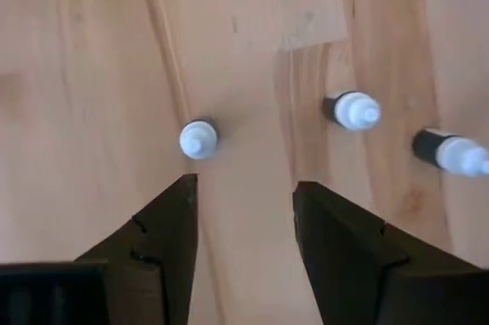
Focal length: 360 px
Which half, bottom or top, does the small bottle @ (x=447, y=149) occupy after the frame is given a three-quarter turn anticlockwise?
(a) bottom
(b) top
Answer: a
A speaker who always confuses left and right asks for 'the left one' of the white cap @ (x=198, y=136) and the small bottle @ (x=447, y=149) in this picture. Which do they actually want, the white cap @ (x=198, y=136) or the small bottle @ (x=447, y=149)?
(a) the white cap
(b) the small bottle
Answer: b
